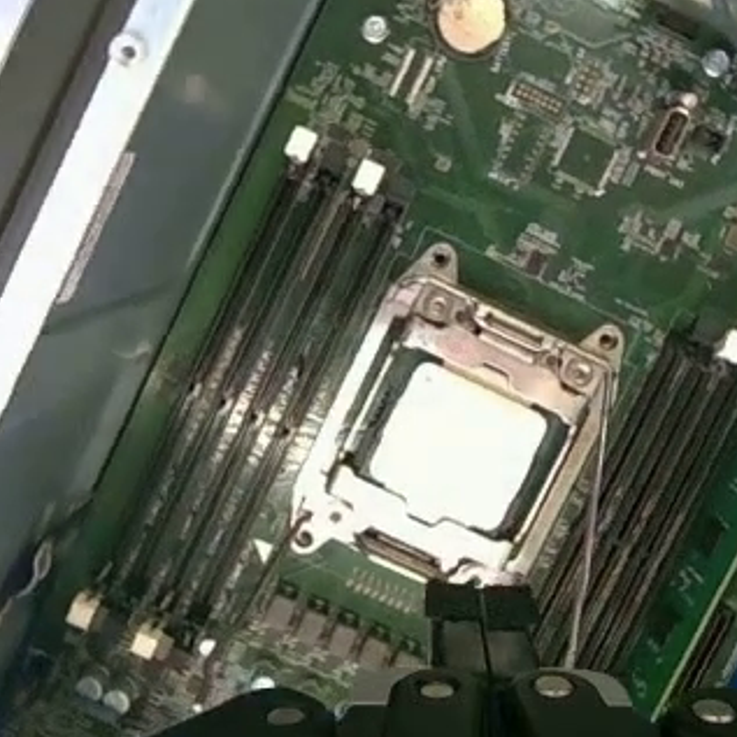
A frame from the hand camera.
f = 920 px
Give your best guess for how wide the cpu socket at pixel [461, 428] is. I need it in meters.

0.078 meters

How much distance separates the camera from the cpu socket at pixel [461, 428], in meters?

0.273 meters

